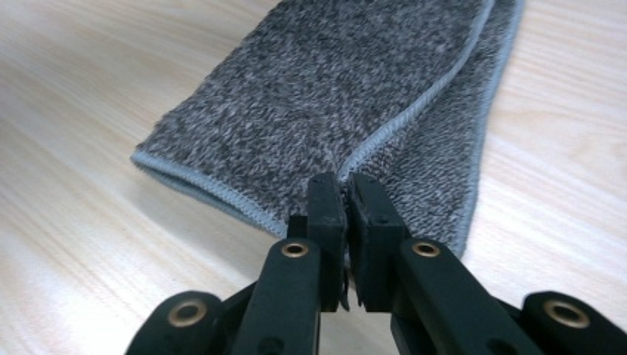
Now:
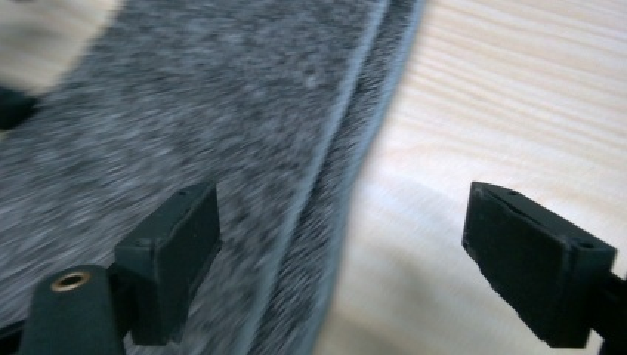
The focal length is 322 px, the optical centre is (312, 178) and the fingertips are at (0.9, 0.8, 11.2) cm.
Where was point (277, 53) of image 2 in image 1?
[413, 30]
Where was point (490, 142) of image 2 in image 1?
[593, 111]
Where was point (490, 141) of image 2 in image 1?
[593, 110]
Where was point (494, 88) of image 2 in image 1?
[593, 73]
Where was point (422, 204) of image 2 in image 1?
[538, 151]
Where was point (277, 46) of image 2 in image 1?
[412, 25]
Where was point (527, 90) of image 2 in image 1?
[623, 75]
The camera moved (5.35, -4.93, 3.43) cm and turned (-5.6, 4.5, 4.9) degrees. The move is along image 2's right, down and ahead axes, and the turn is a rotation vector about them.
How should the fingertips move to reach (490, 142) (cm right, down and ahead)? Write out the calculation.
Match in image 1: (593, 111)
Lens distortion: small
With the camera's turn undone = (593, 111) rotated by (5.6, -4.5, -4.9) degrees = (551, 60)
Parallax in y = 60 − 142 = -82 px
Pixels from centre = 60 − 178 = -118 px
Depth = (focal length × move down − pixels from centre × move ahead) / parallax = (322 × (-4.93) − (-118) × 3.43) / (-82) = (-1587.46 − (-404.74)) / (-82) = -1182.72 / (-82) = 14.4 cm
Right of the camera = (x − centre x) × depth / focal length = (490 − 312) × 14.4 / 322 = 8.0 cm
Down from the camera = (y − centre y) × depth / focal length = (142 − 178) × 14.4 / 322 = -1.6 cm
Offset = (right, down, depth) − fingertips = (8.0, -1.6, 14.4) − (0.9, 0.8, 11.2) = (7.1, -2.4, 3.2) cm
If I closed now, would that point be between the fingertips? no
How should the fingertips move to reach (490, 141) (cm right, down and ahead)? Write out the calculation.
Match in image 1: (593, 110)
Lens distortion: small
With the camera's turn undone = (593, 110) rotated by (5.6, -4.5, -4.9) degrees = (551, 59)
Parallax in y = 59 − 141 = -82 px
Pixels from centre = 59 − 178 = -119 px
Depth = (focal length × move down − pixels from centre × move ahead) / parallax = (322 × (-4.93) − (-119) × 3.43) / (-82) = (-1587.46 − (-408.17)) / (-82) = -1179.29 / (-82) = 14.4 cm
Right of the camera = (x − centre x) × depth / focal length = (490 − 312) × 14.4 / 322 = 8.0 cm
Down from the camera = (y − centre y) × depth / focal length = (141 − 178) × 14.4 / 322 = -1.7 cm
Offset = (right, down, depth) − fingertips = (8.0, -1.7, 14.4) − (0.9, 0.8, 11.2) = (7.1, -2.5, 3.2) cm
If I closed now, would that point be between the fingertips? no
